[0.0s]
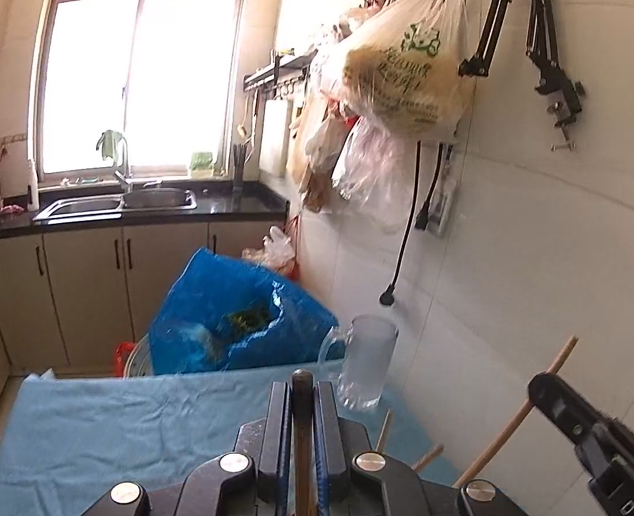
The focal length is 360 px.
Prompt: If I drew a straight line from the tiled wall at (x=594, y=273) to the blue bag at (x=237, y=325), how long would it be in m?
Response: about 0.80 metres

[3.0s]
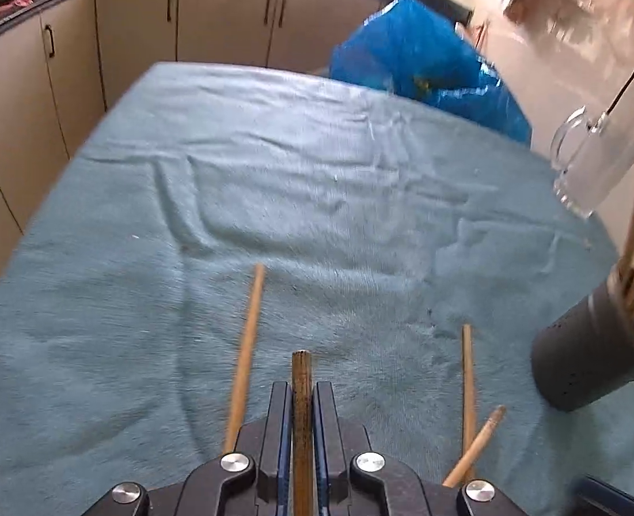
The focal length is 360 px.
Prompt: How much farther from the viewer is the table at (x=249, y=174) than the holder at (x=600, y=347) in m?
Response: about 0.11 metres

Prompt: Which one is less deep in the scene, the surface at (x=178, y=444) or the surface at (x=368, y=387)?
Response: the surface at (x=178, y=444)

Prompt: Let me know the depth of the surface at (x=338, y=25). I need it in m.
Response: about 1.13 metres

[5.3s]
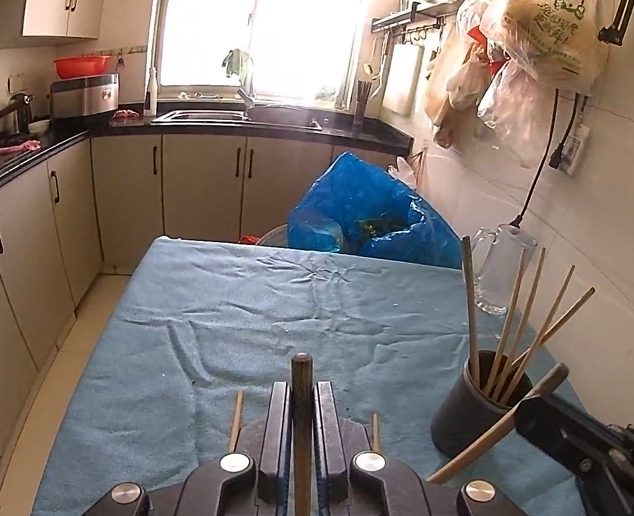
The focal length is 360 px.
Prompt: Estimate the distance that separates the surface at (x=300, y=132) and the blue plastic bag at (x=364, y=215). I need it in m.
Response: about 0.68 metres

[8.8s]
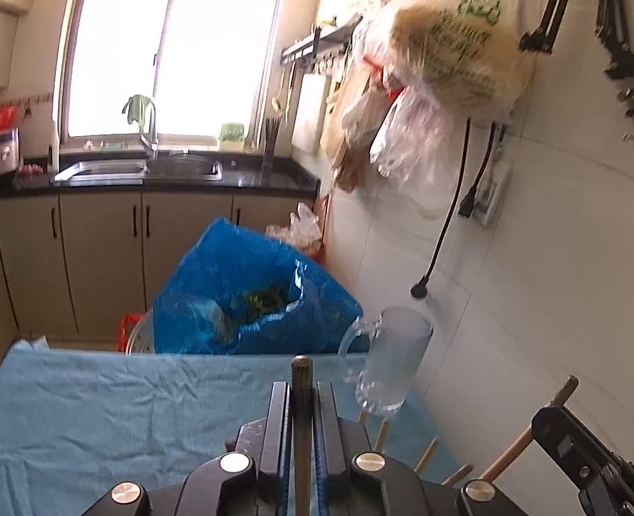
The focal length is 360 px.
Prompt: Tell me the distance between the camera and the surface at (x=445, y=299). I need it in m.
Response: about 0.67 metres

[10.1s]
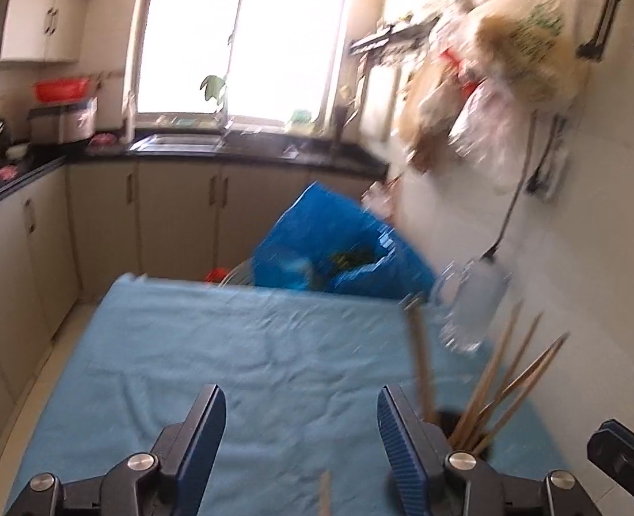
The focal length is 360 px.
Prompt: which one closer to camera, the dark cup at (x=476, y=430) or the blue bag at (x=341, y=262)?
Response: the dark cup

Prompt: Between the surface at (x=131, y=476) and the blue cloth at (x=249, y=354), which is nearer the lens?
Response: the surface at (x=131, y=476)

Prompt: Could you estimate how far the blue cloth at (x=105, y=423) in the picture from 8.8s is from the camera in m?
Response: about 0.37 metres

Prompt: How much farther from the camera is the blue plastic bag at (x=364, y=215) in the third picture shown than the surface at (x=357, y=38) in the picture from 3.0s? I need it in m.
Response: 0.37 metres

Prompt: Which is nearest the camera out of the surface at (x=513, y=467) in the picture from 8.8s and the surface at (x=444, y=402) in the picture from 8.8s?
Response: the surface at (x=513, y=467) in the picture from 8.8s

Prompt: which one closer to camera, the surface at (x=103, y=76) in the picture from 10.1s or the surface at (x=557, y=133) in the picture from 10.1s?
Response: the surface at (x=557, y=133) in the picture from 10.1s

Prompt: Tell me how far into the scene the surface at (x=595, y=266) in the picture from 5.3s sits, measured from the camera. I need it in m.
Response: about 0.53 metres

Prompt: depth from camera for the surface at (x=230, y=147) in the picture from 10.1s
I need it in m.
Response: about 1.51 metres

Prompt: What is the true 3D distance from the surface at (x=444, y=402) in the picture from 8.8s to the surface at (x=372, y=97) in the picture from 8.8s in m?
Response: about 0.73 metres

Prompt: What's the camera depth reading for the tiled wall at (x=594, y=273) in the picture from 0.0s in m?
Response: about 0.37 metres

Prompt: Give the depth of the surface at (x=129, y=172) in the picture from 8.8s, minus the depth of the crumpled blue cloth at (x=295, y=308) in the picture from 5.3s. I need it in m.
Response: 0.86 metres

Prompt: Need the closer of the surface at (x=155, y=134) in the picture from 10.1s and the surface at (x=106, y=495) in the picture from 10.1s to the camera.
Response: the surface at (x=106, y=495) in the picture from 10.1s

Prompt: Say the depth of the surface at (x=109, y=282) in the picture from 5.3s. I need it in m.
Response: about 1.60 metres

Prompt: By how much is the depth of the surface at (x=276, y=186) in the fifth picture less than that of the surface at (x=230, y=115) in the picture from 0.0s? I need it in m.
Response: 0.34 metres

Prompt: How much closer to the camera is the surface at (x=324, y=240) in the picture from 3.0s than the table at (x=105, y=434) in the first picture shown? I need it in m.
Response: 0.16 metres

